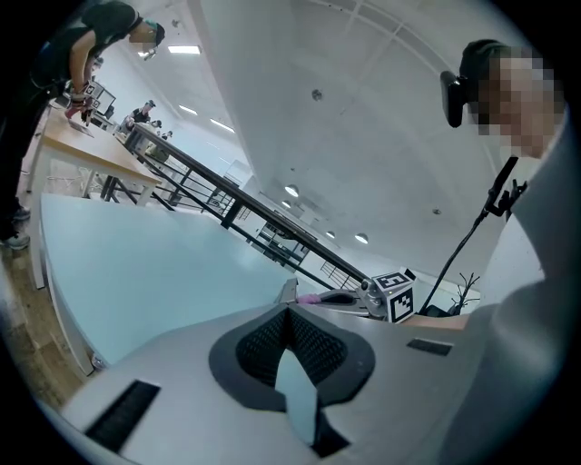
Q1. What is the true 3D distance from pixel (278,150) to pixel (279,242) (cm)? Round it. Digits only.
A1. 497

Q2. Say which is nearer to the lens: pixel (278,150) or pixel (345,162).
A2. pixel (345,162)

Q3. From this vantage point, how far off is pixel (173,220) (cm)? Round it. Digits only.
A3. 41

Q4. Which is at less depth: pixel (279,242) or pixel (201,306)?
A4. pixel (201,306)

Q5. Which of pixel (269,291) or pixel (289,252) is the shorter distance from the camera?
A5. pixel (269,291)

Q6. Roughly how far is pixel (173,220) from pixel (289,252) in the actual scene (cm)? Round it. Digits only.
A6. 753

